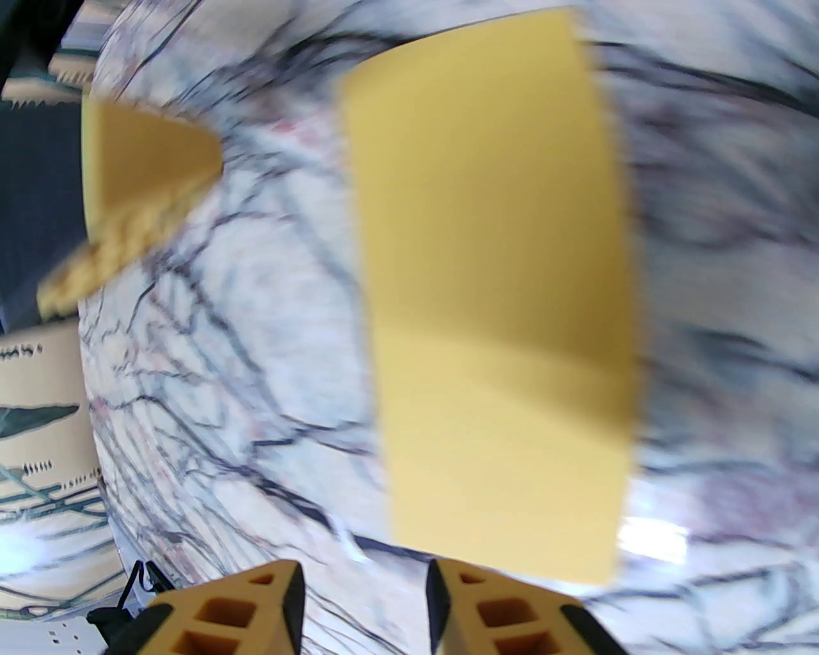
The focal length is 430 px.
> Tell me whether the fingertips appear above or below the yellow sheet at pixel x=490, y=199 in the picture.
below
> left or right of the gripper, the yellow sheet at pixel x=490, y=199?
right
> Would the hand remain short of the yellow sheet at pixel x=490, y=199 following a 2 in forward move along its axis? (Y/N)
Y
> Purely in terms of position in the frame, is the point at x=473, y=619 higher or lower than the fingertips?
lower
